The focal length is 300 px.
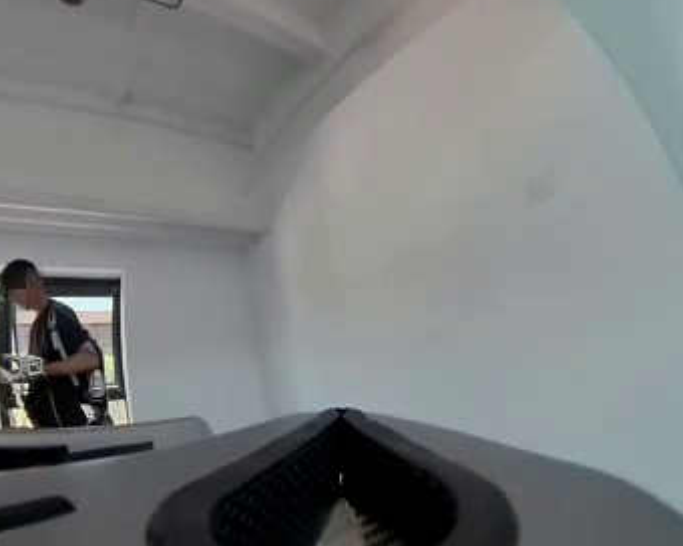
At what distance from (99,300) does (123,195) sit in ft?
2.763

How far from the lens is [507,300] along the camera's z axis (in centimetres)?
108.5

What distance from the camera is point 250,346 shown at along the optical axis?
8.024ft

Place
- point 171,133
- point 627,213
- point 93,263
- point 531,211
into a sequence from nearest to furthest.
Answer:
1. point 627,213
2. point 531,211
3. point 93,263
4. point 171,133

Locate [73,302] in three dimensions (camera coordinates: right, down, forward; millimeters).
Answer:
(-2096, 244, 1932)

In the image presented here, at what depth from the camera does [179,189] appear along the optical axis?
7.476 ft

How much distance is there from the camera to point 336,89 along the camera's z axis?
2.002m

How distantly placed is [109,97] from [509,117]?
286.7 centimetres

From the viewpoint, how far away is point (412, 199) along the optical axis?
1.403 metres

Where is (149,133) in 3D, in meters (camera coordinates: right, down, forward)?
(-1.642, -1.180, 2.201)

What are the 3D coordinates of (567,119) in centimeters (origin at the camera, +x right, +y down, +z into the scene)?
(84.2, -56.7, 89.7)

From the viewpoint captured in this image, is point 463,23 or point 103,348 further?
point 103,348

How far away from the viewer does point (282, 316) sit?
2.176 m

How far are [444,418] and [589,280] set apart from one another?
82.7cm

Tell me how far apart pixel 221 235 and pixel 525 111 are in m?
2.232

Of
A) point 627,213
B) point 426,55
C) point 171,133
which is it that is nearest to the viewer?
point 627,213

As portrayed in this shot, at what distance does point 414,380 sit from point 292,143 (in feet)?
6.013

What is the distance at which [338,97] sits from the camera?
71.97 inches

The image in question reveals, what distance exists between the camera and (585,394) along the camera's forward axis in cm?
85.8

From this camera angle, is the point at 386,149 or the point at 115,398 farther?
the point at 115,398

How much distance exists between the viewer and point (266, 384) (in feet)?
7.679

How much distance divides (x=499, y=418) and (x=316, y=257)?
1334 millimetres

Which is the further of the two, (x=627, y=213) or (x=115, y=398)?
(x=115, y=398)
